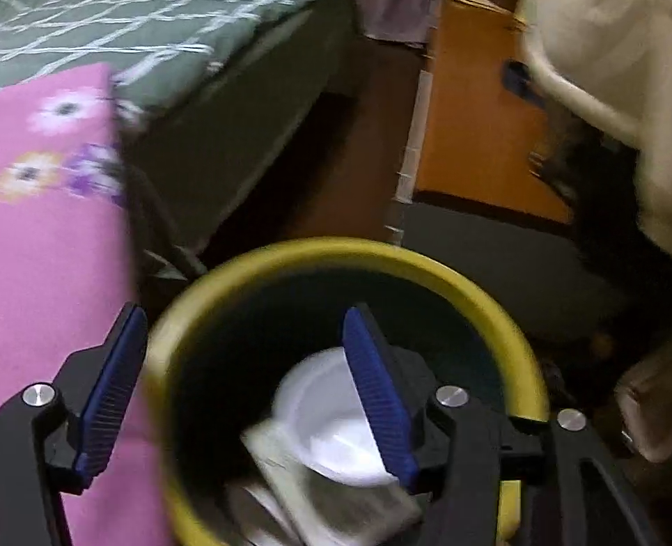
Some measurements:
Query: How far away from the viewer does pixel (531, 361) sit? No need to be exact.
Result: 0.25 metres
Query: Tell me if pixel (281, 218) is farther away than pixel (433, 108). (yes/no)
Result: Yes
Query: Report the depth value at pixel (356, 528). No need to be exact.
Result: 0.26 metres
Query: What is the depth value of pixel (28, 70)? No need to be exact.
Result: 0.84 metres
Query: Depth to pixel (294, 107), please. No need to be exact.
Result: 1.32 metres
